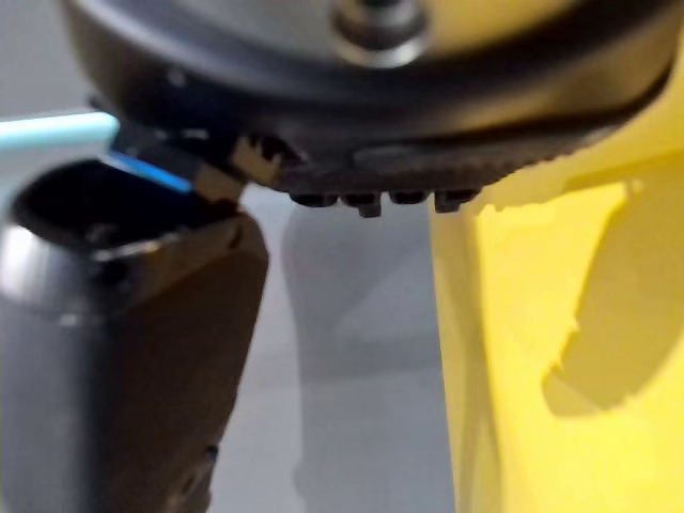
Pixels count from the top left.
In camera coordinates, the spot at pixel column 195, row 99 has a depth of 5 cm.
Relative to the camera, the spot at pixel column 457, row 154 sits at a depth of 6 cm.
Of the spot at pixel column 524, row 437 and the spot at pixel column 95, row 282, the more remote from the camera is the spot at pixel column 524, row 437.
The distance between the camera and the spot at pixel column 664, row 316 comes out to 10 cm.
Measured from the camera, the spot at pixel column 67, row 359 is 4 cm away.
